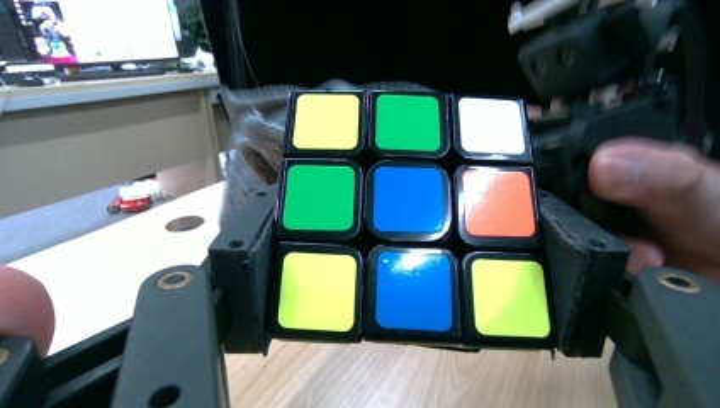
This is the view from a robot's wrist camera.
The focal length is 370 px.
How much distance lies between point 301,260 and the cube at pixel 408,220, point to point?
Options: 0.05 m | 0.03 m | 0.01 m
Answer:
0.03 m
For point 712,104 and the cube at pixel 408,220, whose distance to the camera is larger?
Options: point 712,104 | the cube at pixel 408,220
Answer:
point 712,104
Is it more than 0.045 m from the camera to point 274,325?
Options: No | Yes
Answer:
Yes
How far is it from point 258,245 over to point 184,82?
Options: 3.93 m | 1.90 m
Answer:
1.90 m
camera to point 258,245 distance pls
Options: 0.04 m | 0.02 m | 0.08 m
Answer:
0.08 m
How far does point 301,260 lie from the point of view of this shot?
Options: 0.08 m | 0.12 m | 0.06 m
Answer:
0.08 m
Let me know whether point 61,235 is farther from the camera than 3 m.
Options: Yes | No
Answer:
No
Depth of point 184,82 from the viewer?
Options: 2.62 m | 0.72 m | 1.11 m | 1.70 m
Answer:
1.70 m
